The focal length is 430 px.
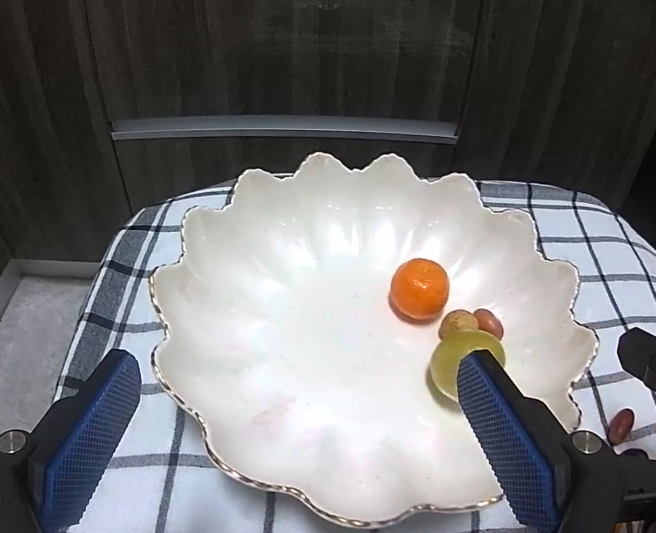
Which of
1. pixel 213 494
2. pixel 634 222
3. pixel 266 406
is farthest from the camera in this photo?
pixel 634 222

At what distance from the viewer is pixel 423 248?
354 millimetres

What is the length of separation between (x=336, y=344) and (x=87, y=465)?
0.754ft

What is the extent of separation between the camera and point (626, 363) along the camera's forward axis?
0.142m

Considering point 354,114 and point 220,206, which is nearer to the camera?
point 220,206

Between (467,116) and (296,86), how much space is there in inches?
11.04

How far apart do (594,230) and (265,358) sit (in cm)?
36.6

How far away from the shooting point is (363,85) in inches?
23.82

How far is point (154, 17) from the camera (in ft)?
1.649

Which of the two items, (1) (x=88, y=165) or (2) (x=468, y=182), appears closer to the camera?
(2) (x=468, y=182)

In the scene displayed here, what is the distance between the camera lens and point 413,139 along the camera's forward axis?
0.669 meters

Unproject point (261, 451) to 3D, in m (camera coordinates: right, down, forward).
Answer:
(-0.035, 0.101, 0.216)

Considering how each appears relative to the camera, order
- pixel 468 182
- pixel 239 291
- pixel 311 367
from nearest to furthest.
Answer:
1. pixel 311 367
2. pixel 239 291
3. pixel 468 182

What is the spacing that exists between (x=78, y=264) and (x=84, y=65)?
49.3 cm

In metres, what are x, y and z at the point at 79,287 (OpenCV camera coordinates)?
(-0.599, 0.058, 0.917)

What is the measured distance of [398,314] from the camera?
1.039 feet

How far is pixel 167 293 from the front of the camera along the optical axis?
246 mm

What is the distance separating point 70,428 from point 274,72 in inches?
23.75

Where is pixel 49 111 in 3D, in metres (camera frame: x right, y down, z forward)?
(-0.475, -0.261, 0.588)

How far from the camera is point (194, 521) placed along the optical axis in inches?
8.11

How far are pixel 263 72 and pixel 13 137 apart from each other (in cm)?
49.2

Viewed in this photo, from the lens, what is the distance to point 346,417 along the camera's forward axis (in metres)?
0.257

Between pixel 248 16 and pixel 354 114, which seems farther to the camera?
pixel 354 114
